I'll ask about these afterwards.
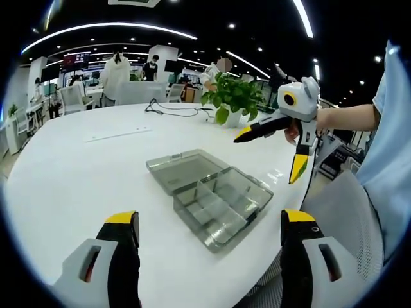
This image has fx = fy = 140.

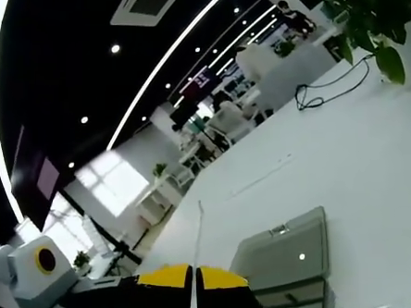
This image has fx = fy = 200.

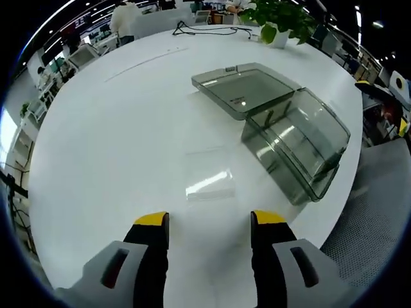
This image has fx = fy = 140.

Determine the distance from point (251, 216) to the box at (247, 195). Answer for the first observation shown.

roughly 9.7 centimetres

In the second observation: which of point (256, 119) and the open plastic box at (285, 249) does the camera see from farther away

point (256, 119)

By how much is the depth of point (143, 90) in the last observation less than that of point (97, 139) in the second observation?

451.7 centimetres

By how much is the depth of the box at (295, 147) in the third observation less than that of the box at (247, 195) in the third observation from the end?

12.0 centimetres

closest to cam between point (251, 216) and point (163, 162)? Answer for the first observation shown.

point (251, 216)

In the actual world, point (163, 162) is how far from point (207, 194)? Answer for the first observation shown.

roughly 13.8 centimetres

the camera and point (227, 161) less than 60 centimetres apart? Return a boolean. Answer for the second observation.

false

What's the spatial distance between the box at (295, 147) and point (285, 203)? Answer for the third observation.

roughly 8.3 centimetres

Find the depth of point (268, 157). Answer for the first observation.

roughly 51.0 centimetres

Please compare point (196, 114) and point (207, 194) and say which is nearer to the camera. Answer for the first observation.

point (207, 194)

